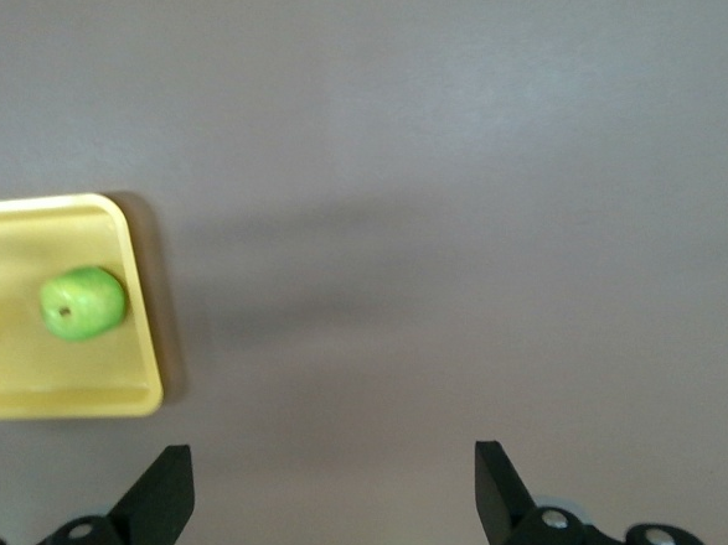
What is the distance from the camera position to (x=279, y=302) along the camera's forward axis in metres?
0.54

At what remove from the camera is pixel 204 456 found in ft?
1.99

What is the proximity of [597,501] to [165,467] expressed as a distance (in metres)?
0.58

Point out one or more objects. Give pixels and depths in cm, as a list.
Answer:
- tray [103, 364]: 58.9 cm

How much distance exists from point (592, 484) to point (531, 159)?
1.262 ft

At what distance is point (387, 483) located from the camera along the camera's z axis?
586mm

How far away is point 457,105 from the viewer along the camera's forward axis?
0.47 metres

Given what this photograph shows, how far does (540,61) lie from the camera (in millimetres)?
450

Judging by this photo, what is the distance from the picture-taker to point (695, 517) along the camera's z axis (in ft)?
1.80

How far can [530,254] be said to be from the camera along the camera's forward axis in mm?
497

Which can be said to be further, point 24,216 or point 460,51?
point 24,216

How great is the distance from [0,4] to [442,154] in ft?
1.57

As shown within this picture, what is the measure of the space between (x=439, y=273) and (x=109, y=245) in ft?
1.22

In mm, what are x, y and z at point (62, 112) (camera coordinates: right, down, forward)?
(-326, -174, 517)

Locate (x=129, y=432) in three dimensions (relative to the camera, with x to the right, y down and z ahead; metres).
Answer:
(-0.302, 0.207, 0.613)

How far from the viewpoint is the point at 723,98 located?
440 millimetres

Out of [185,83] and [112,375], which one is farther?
[112,375]

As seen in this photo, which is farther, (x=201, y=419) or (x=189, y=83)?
(x=201, y=419)
